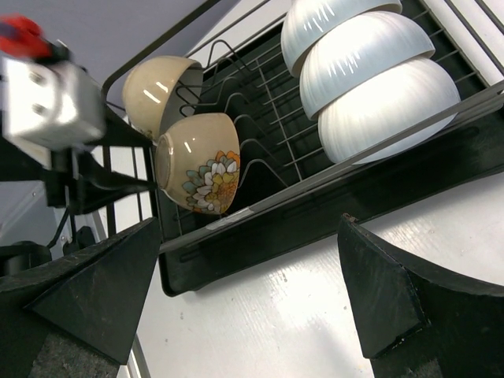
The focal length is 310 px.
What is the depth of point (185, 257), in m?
0.403
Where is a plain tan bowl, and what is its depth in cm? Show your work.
Position in the image: (153, 87)
Endpoints: (132, 71), (181, 105)
Size in pixels = sqrt((181 - 132)^2 + (105 - 71)^2) = 60 px
Real size ≈ 6.7 cm
Depth = focal length * real size / size in pixels = 310 * 6.7 / 60 = 34.6 cm
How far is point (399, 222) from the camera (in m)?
0.331
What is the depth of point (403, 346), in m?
0.081
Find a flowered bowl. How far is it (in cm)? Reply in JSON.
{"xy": [197, 170], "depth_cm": 29.3}
